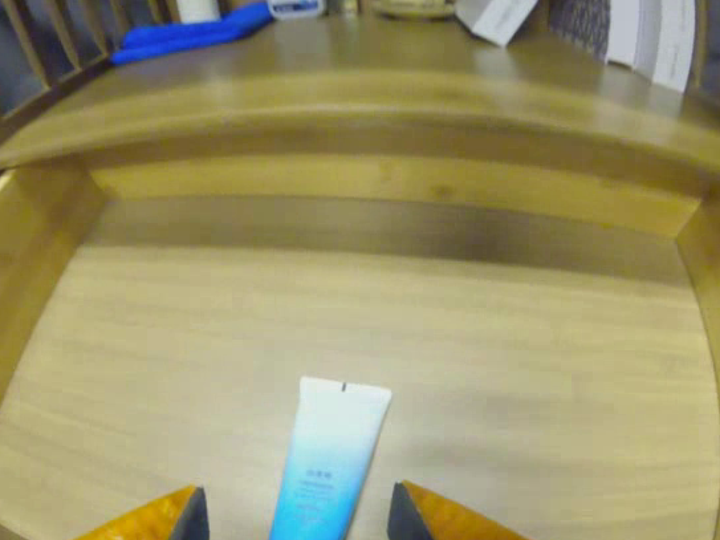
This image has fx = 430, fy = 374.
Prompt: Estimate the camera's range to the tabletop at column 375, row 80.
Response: 22.4 centimetres

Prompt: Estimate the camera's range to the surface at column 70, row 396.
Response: 21.6 centimetres

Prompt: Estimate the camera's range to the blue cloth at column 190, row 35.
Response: 32.5 centimetres

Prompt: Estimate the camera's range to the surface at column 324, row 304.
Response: 26.0 centimetres

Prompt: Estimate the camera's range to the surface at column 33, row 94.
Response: 26.6 centimetres

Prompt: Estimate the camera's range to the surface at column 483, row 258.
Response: 28.2 centimetres

